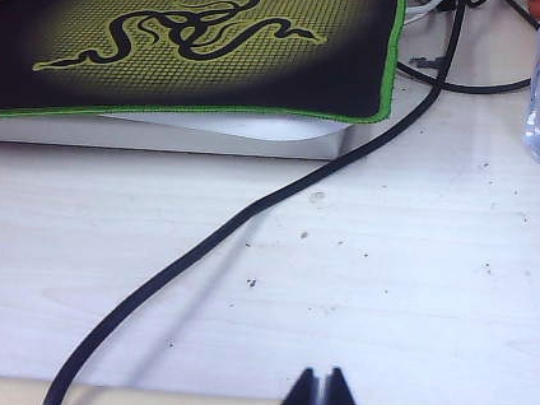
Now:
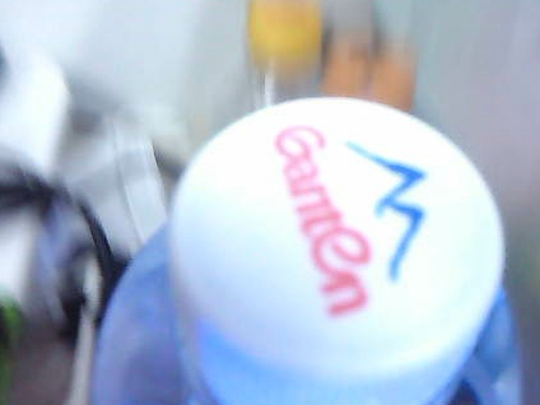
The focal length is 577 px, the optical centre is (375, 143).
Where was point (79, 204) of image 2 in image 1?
out of view
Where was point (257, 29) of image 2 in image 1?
out of view
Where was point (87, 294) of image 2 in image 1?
out of view
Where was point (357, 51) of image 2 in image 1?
out of view
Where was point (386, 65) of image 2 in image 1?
out of view
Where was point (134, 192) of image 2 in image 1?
out of view
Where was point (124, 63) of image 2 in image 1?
out of view
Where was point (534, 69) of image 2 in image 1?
out of view
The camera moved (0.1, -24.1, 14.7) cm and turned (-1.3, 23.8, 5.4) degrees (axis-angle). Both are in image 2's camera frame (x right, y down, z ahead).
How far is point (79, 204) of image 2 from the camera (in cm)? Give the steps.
Match in image 1: out of view, so can't triangulate
Estimated depth ≈ 32.4 cm
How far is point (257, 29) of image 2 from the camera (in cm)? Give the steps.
Match in image 1: out of view, so can't triangulate
Estimated depth ≈ 23.4 cm
